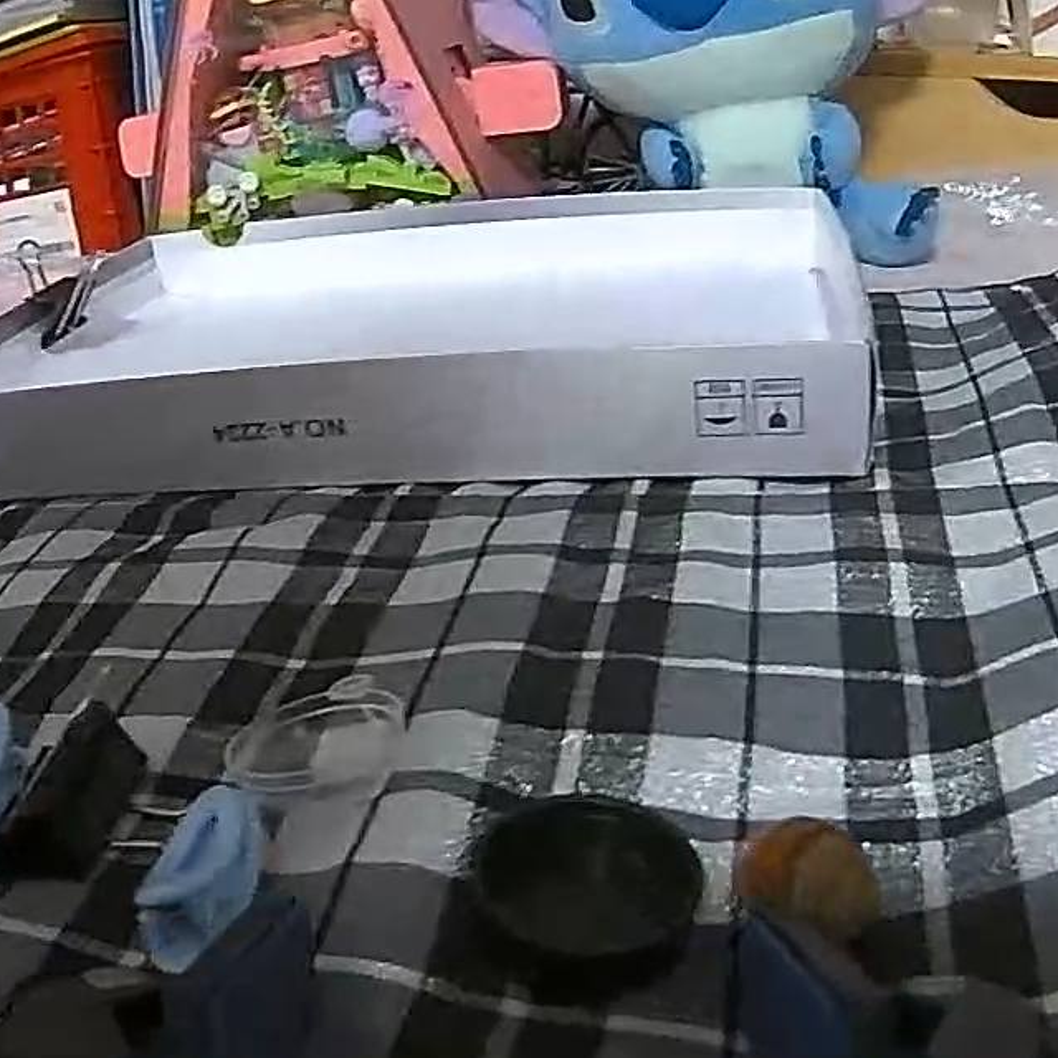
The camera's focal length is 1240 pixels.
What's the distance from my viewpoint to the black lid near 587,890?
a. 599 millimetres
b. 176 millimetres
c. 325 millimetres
b. 176 millimetres
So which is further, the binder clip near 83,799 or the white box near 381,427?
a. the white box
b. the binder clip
a. the white box
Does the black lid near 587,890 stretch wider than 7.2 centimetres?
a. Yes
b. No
b. No
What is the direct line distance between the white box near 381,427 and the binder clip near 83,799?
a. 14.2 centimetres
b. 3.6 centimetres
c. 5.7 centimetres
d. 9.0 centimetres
a. 14.2 centimetres
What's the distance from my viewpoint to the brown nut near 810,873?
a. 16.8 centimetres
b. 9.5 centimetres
a. 16.8 centimetres
